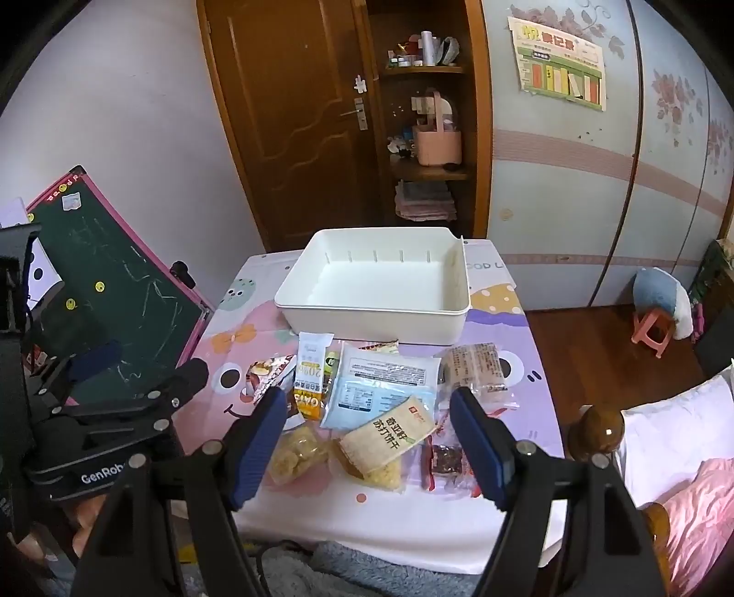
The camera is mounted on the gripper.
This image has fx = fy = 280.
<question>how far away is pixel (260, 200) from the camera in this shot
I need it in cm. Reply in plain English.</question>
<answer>The distance from the camera to pixel (260, 200) comes out to 160.4 cm.</answer>
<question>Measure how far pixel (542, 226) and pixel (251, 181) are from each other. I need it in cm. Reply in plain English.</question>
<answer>The distance from pixel (542, 226) to pixel (251, 181) is 162.1 cm.</answer>
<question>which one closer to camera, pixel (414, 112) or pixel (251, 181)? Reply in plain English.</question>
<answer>The nearer to the camera, of pixel (414, 112) and pixel (251, 181), is pixel (414, 112).</answer>
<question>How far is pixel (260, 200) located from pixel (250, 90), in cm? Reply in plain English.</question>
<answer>Pixel (260, 200) and pixel (250, 90) sit about 73.8 cm from each other.</answer>
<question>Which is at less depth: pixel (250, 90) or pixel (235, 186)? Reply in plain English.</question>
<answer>When pixel (250, 90) and pixel (235, 186) are compared by distance to the camera, the closer is pixel (250, 90).</answer>
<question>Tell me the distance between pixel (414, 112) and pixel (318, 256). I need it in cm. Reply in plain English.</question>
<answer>The distance of pixel (414, 112) from pixel (318, 256) is about 113.9 cm.</answer>
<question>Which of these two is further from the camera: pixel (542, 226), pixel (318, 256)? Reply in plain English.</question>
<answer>Checking pixel (542, 226) against pixel (318, 256), the farther from the camera turns out to be pixel (542, 226).</answer>
